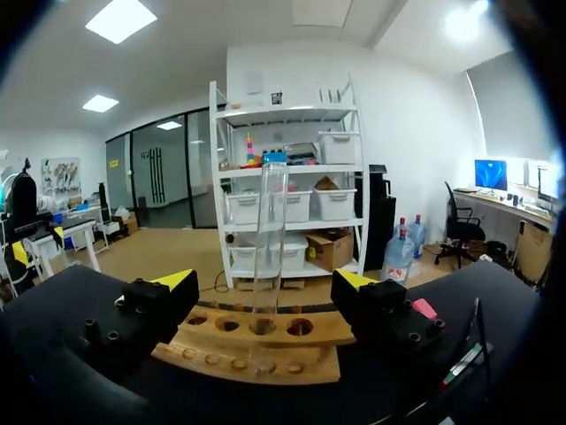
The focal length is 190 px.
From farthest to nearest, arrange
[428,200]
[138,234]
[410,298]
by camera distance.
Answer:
1. [138,234]
2. [428,200]
3. [410,298]

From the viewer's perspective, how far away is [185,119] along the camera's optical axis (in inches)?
116.96

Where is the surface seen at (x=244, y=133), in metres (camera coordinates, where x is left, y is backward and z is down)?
(0.258, -1.728, -0.715)

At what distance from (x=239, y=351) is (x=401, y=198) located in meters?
2.179

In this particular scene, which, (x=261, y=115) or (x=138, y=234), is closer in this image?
(x=261, y=115)

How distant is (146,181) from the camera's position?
330.6 centimetres

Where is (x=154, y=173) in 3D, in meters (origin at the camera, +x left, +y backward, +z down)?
(2.383, -3.257, -0.678)

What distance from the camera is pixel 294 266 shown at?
4.721ft

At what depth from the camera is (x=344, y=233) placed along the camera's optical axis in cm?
145.5

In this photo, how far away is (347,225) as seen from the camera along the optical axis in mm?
1333

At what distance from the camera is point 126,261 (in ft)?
6.218

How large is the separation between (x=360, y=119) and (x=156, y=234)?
11.890 ft

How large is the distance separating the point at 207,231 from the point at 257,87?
2457 mm

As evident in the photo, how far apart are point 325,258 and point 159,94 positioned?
3.697 metres

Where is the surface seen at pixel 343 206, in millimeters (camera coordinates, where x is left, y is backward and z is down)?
(-529, -1294, 4)

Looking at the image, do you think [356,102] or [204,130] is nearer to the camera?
[356,102]

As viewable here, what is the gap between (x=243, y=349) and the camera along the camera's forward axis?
0.542 feet

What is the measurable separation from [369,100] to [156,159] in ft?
12.315

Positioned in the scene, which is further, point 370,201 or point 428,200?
point 428,200

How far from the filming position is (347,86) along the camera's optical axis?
1269 mm

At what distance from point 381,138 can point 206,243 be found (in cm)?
265.6

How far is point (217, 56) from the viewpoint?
5.884ft

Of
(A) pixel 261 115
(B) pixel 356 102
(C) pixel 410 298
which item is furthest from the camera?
(A) pixel 261 115
